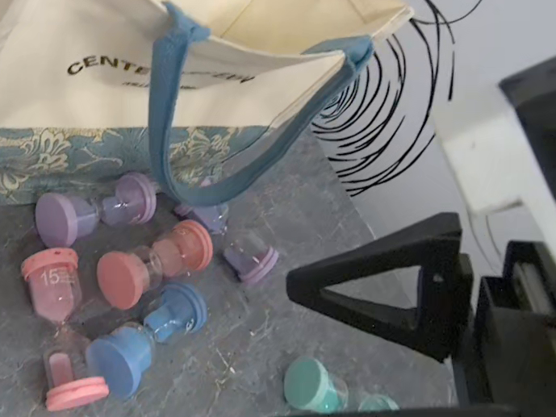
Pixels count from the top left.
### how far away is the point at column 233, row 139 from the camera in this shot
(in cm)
52.2 centimetres

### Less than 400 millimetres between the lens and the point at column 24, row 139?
Yep

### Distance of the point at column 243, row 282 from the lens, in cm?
55.1 centimetres

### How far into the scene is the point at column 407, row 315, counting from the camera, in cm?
30.9 centimetres

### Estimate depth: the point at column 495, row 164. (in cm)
18.9 centimetres

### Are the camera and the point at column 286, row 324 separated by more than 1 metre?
Nope

